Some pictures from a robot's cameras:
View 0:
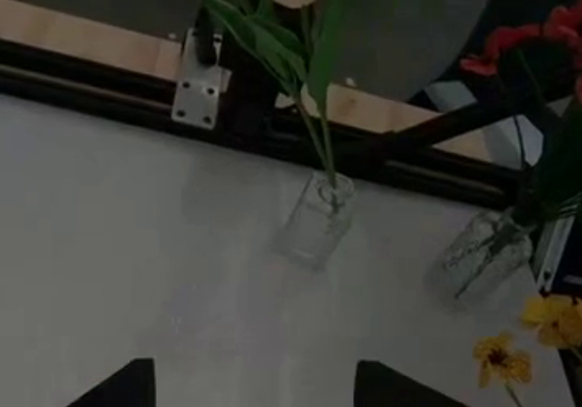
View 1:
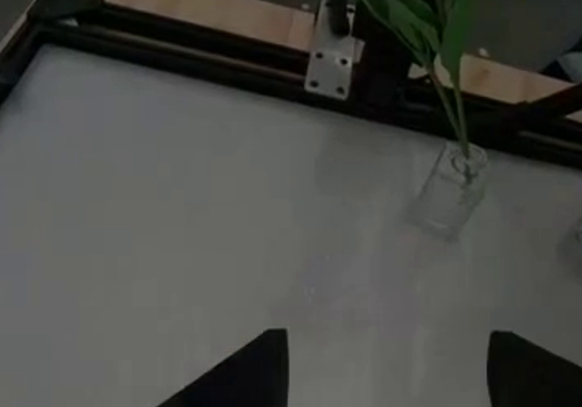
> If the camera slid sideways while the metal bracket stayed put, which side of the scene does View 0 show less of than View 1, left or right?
Left.
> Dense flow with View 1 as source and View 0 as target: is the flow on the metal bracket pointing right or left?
Left.
